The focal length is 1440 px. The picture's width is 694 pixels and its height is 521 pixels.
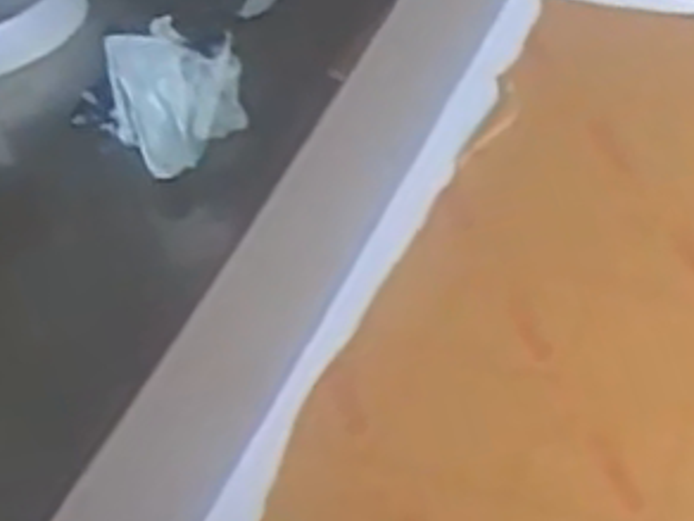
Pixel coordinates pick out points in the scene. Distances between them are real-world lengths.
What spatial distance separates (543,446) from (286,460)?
0.169 metres

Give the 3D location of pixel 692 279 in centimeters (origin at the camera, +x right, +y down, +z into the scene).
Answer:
(25.9, 1.5, 105.6)

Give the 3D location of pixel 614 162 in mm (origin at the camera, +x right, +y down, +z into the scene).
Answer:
(213, -78, 1130)

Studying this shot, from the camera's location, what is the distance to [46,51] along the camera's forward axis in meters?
1.251

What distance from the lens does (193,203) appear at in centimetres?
114.2

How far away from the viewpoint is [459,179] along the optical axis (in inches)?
44.16

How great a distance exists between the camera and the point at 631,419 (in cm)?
96.8

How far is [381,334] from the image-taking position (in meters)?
1.023

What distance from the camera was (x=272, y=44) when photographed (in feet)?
4.168

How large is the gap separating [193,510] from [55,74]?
457mm

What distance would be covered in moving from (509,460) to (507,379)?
0.068 m

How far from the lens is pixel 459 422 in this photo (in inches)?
38.30

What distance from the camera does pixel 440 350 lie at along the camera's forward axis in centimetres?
101.4

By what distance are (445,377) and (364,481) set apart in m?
0.097

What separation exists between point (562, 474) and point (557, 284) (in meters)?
0.169

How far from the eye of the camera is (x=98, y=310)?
107.3 centimetres

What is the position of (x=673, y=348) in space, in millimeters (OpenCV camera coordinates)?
(233, 64, 1011)
